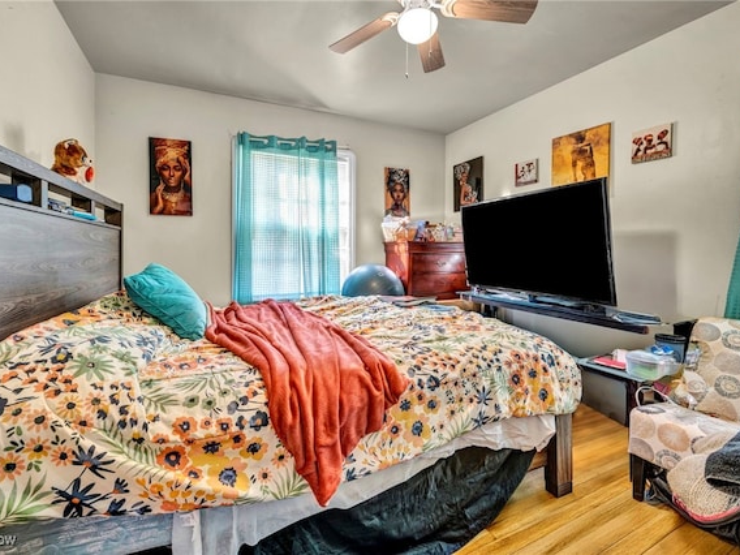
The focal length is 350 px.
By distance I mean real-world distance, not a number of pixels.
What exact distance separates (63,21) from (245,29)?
1086 millimetres

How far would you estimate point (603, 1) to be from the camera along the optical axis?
2.04 metres

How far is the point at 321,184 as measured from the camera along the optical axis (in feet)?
11.4

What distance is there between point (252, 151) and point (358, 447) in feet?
9.60

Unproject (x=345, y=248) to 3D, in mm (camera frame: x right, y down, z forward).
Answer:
(-275, -322, 3830)

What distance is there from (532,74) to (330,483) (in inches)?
127

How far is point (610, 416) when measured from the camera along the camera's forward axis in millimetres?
2545

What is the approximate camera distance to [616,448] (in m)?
2.07

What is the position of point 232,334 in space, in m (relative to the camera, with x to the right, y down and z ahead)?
(-0.58, 0.24, 1.44)

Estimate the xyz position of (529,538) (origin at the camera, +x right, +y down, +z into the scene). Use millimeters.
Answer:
(623, 1026, 1392)

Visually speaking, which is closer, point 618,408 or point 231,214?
point 618,408

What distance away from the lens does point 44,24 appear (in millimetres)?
1850

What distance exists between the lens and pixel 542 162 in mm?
3163

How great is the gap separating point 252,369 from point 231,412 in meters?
0.18

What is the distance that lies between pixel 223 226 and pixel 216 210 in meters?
0.15

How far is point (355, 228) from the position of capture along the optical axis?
3838 mm

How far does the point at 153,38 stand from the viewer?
7.57 feet

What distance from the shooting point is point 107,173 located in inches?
111

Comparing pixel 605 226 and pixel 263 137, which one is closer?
pixel 605 226

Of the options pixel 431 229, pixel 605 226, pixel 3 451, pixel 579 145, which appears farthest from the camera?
pixel 431 229

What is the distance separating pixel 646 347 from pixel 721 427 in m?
1.09

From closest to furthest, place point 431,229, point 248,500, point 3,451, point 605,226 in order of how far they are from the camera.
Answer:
point 3,451
point 248,500
point 605,226
point 431,229

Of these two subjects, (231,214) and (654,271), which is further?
(231,214)
